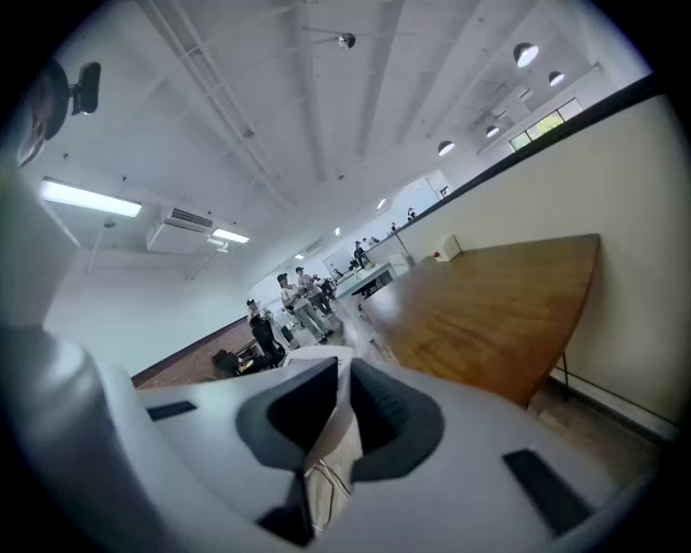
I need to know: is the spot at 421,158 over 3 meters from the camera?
yes

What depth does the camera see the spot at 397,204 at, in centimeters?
513.7 centimeters

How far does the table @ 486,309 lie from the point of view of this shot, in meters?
0.321 meters

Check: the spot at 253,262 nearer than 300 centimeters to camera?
no

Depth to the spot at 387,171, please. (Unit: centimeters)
428.2 centimeters

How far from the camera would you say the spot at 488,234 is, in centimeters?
52.9 centimeters

